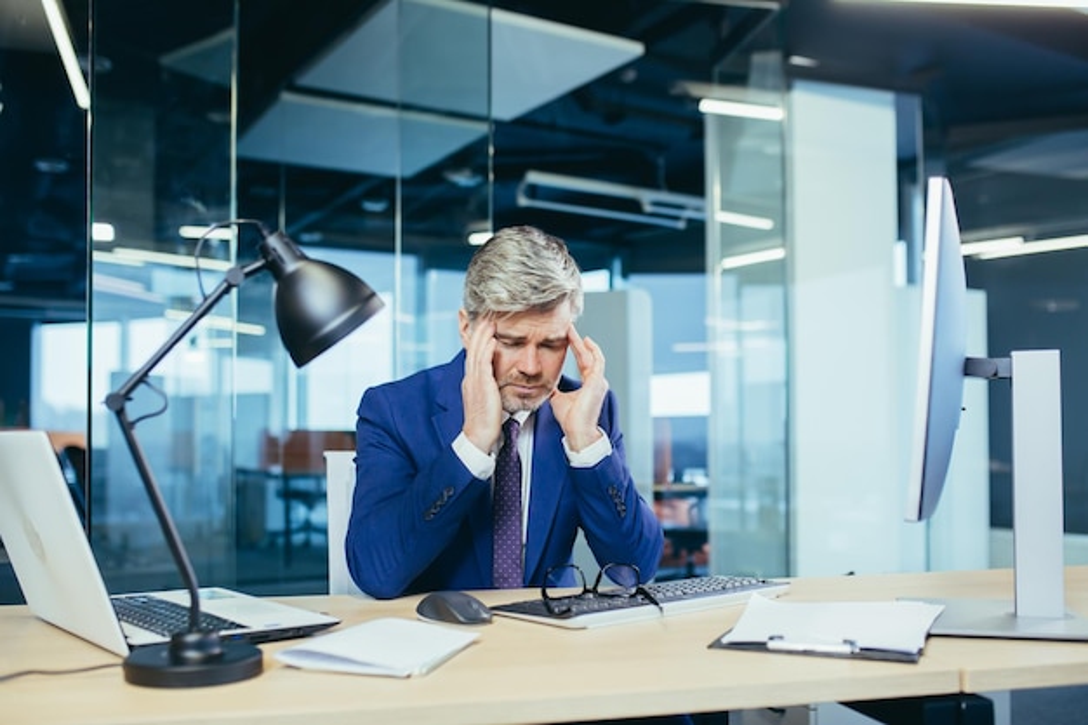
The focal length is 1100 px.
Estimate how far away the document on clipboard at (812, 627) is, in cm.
155.9
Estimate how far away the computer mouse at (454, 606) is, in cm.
171.3
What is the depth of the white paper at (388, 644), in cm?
140.3
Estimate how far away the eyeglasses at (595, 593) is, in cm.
187.3
